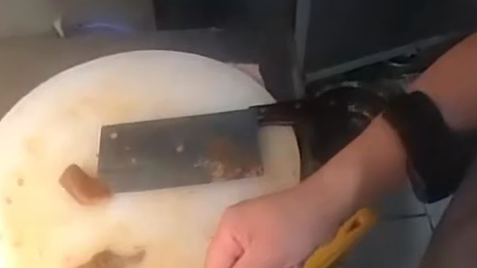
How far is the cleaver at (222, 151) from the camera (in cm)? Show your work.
Endpoints: (98, 162), (345, 129)
Physical size: about 29.5 cm
Size in the image = sqrt((345 - 98)^2 + (162 - 129)^2) = 249 px
Focal length: about 610 px
Depth = focal length * physical size / size in the image = 610 * 29.5 / 249 = 72.3 cm
